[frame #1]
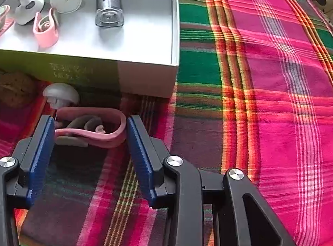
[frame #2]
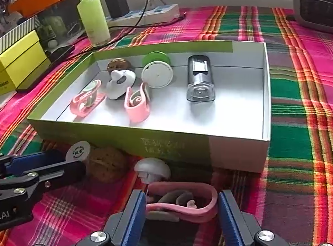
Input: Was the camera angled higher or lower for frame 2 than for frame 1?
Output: higher
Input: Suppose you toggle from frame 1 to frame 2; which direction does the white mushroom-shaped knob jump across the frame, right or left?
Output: right
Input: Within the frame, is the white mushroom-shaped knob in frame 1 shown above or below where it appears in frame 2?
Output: above
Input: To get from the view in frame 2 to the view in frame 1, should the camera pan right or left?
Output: right
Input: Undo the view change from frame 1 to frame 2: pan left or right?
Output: right
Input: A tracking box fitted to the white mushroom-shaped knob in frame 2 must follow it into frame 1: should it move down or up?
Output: up
